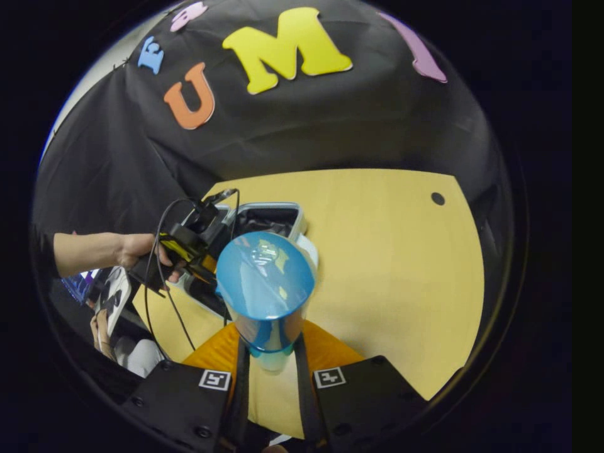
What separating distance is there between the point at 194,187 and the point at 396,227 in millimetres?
1015

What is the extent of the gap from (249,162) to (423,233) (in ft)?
2.345

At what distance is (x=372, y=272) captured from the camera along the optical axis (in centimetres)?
37.2

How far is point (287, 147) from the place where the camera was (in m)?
0.666

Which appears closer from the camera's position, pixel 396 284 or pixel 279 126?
pixel 396 284

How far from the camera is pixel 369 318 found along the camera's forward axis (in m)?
0.309

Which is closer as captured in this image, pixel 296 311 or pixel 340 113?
pixel 296 311

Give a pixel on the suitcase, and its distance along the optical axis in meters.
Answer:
(270, 217), 0.548 meters

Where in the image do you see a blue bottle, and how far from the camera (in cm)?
[265,286], 6.3 cm

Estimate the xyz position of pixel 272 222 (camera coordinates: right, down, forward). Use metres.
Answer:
(-0.082, -0.013, 0.547)

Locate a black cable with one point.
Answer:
(163,277)

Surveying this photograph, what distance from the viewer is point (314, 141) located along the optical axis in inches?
24.21

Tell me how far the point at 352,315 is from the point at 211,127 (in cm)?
88.7

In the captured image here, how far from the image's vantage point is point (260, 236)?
0.258 feet

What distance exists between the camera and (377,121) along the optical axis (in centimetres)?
47.7

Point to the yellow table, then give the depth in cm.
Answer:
(402,264), 36.1 cm

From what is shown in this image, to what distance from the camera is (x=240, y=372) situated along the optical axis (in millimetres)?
68

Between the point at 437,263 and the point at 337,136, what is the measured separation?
499mm

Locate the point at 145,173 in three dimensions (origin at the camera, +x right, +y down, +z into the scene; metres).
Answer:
(-0.757, -0.311, 0.722)

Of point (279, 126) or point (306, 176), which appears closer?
point (279, 126)

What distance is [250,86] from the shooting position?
19.17 inches
